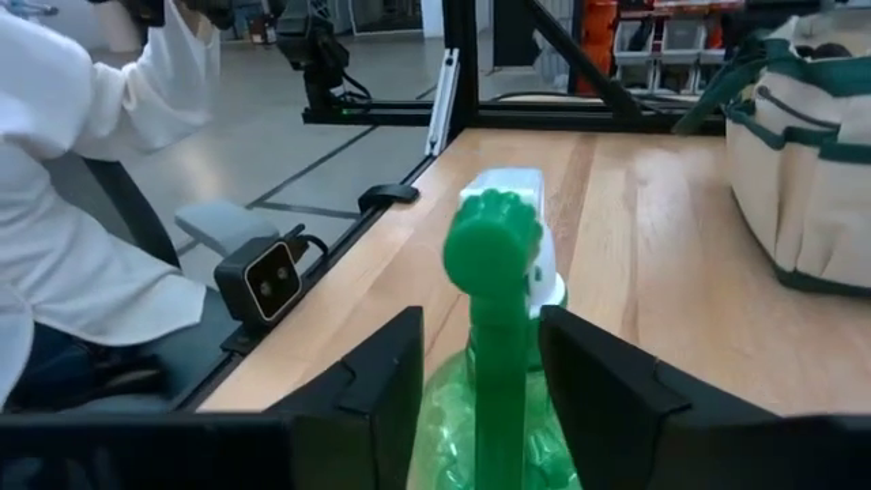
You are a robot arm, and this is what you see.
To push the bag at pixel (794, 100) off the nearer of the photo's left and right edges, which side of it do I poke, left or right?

left

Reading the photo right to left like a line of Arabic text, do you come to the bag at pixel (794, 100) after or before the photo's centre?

before

